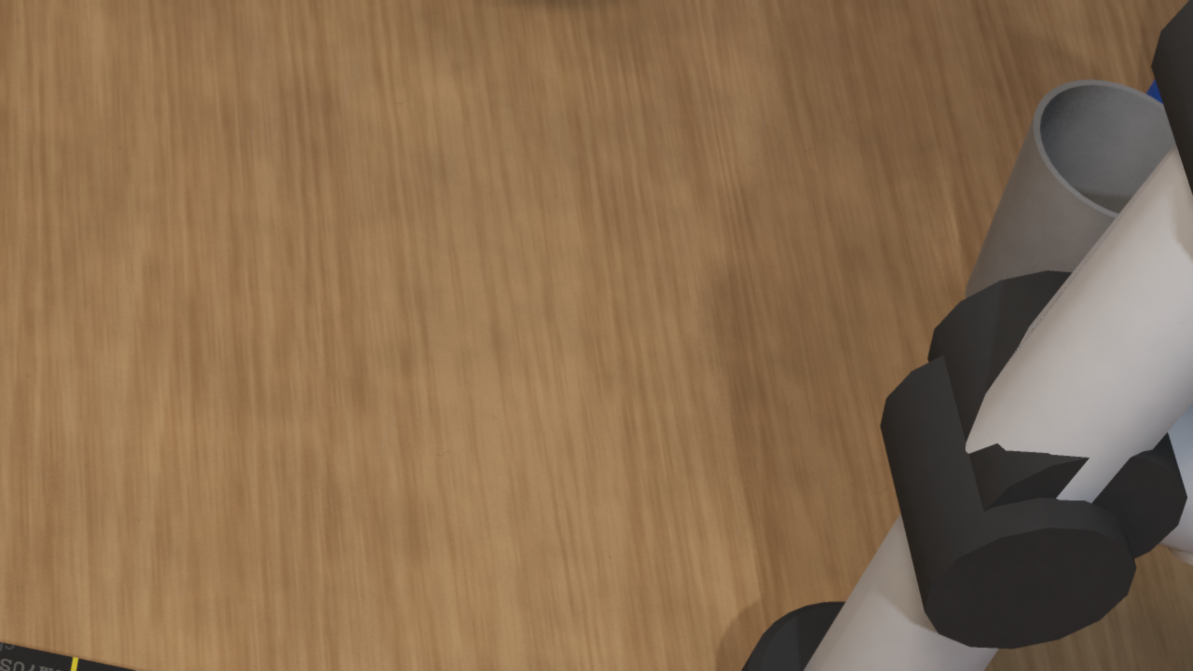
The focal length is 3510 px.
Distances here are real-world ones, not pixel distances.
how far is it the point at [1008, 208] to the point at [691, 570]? The real-world distance between the point at [1008, 208] and the point at [691, 570] is approximately 22 cm.
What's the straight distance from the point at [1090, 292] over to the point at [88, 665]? The vector from the point at [1090, 292] to the point at [88, 665] has a length of 38 cm.
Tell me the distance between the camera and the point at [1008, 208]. The depth of the point at [1008, 208] is 145 cm.
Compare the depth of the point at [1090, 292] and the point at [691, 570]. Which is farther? Depth comparison of the point at [1090, 292] and the point at [691, 570]: the farther is the point at [691, 570].
